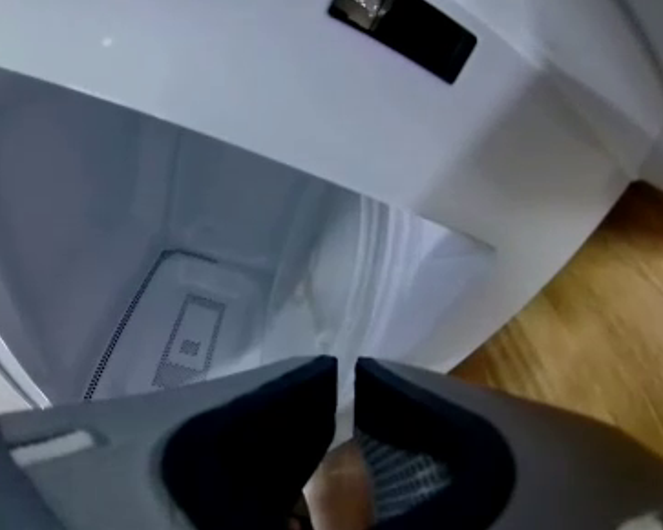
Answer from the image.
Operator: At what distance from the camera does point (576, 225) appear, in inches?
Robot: Roughly 2.6 inches.
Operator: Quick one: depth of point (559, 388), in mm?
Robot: It's about 86 millimetres away.
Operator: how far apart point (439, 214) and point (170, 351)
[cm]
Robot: Roughly 34.0 centimetres.
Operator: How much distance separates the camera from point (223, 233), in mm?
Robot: Roughly 370 millimetres.
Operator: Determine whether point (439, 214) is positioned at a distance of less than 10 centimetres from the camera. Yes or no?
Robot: yes
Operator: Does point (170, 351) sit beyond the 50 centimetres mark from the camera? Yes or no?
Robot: no
